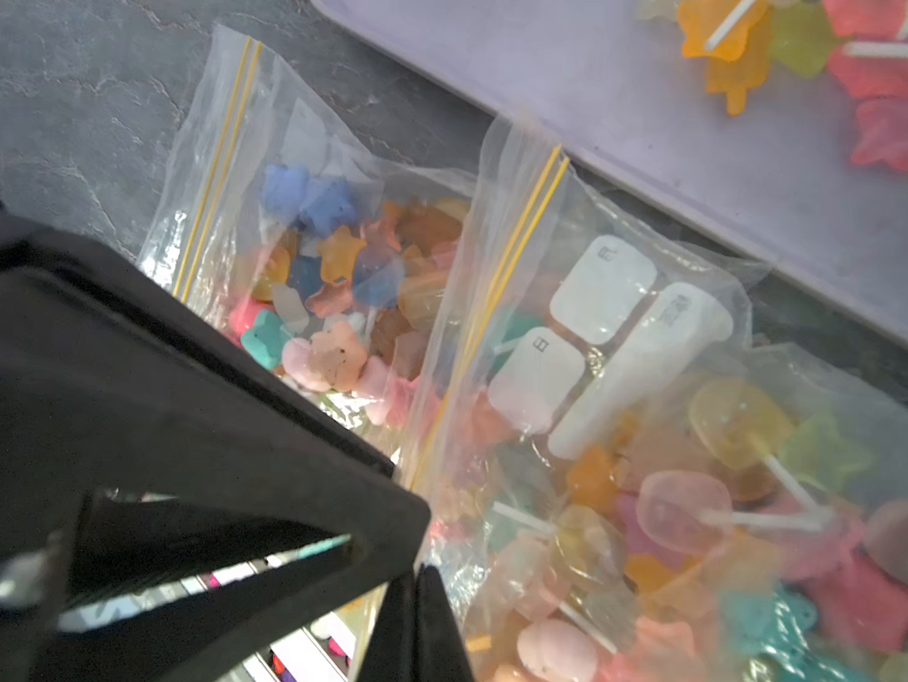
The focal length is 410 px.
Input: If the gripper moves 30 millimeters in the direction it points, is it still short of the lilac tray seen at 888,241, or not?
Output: Yes.
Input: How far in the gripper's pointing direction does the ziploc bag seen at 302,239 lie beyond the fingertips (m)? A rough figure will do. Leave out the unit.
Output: 0.11
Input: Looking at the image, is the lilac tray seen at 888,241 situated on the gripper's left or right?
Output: right
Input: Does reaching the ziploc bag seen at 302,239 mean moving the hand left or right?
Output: left
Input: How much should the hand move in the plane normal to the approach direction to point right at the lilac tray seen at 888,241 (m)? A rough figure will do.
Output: right by 0.13, up by 0.06
